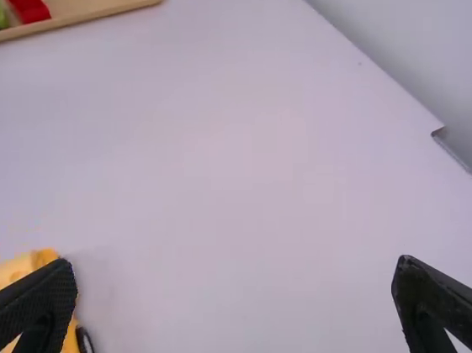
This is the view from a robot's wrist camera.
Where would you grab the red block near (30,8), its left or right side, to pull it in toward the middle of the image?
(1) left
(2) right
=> (2) right
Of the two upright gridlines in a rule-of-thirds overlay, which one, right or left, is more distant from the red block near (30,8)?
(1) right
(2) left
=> (1) right
